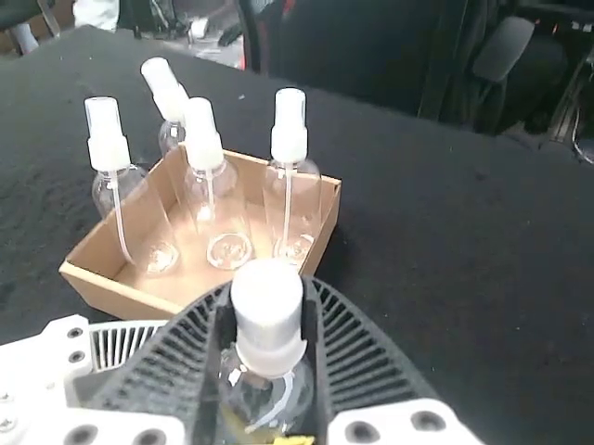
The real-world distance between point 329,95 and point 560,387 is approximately 0.345 m.
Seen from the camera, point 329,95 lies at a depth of 0.472 m.
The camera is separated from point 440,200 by 0.369 m.
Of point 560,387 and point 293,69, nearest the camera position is point 560,387.
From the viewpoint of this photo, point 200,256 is 0.341 m away.
